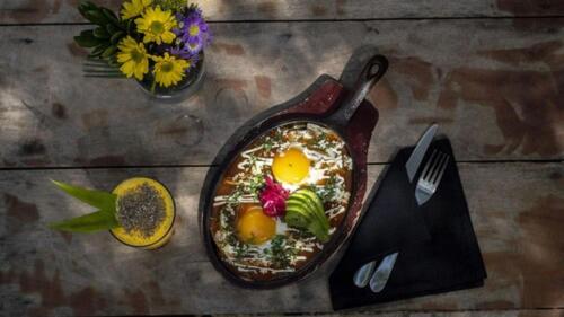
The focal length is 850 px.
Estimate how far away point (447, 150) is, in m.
1.086
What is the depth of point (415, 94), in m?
1.101
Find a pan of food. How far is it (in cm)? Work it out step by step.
Position in the image: (289, 184)
Edge pixels: (226, 276), (379, 55)
Apparent span = sqrt((379 - 226)**2 + (276 - 55)**2) = 269 px
Real span ~ 33.3 cm
Distance from the camera = focal length * real span / apparent span = 850 * 33.3 / 269 = 105.2 cm
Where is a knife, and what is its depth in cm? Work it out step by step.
Position in the image: (391, 258)
Edge pixels: (371, 288), (432, 125)
Apparent span = sqrt((432 - 371)**2 + (288 - 125)**2) = 174 px
Real span ~ 21.7 cm
Distance from the camera = focal length * real span / apparent span = 850 * 21.7 / 174 = 106.0 cm
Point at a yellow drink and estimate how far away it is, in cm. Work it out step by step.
Position in the image: (162, 225)
Edge pixels: (144, 177), (149, 248)
Apparent span = sqrt((149 - 144)**2 + (248 - 177)**2) = 71 px
Real span ~ 8.7 cm
Distance from the camera = focal length * real span / apparent span = 850 * 8.7 / 71 = 104.2 cm
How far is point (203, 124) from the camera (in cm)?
109.5
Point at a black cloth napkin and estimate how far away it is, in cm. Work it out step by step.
Position in the image: (411, 236)
Edge pixels: (345, 308), (460, 184)
Apparent span = sqrt((460 - 345)**2 + (308 - 184)**2) = 169 px
Real span ~ 21.3 cm
Distance from the camera = focal length * real span / apparent span = 850 * 21.3 / 169 = 107.1 cm
